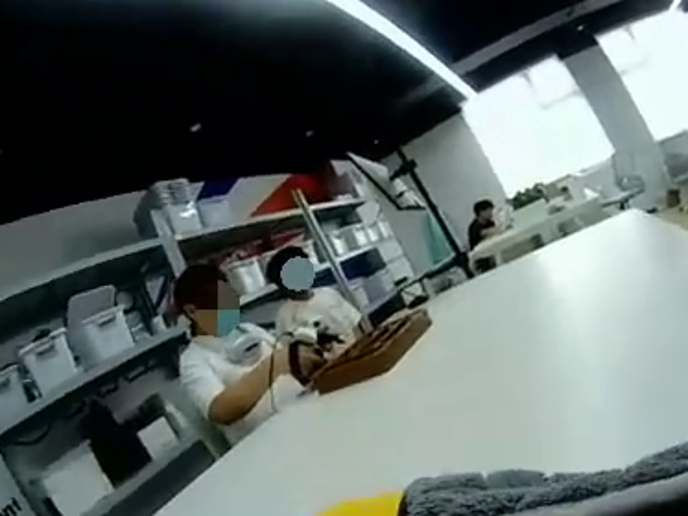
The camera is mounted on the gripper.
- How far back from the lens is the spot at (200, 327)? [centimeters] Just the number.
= 145.9
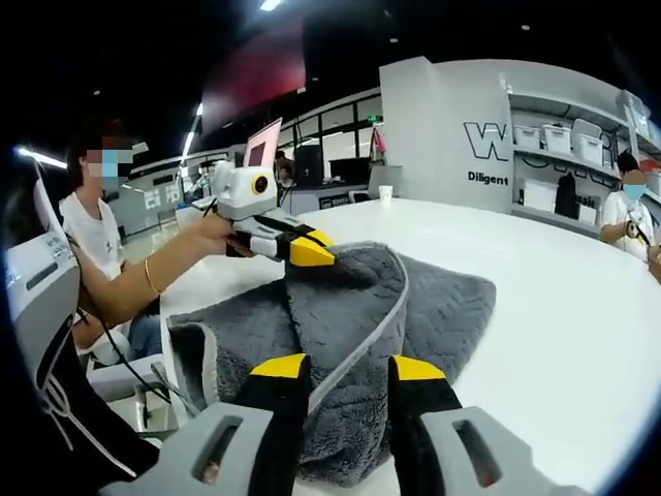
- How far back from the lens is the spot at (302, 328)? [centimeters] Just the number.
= 19.0
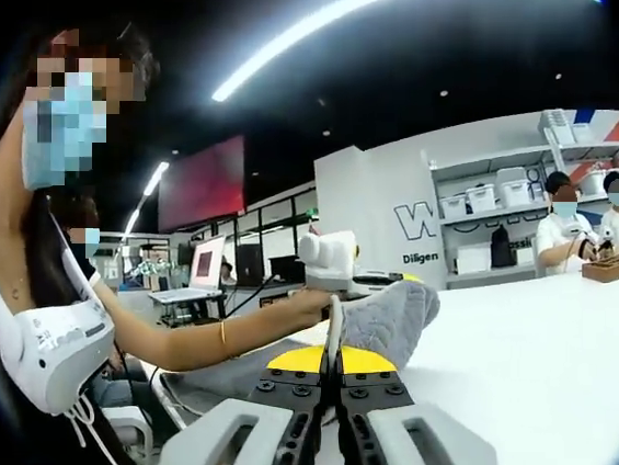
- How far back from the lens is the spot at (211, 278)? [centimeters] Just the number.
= 91.2
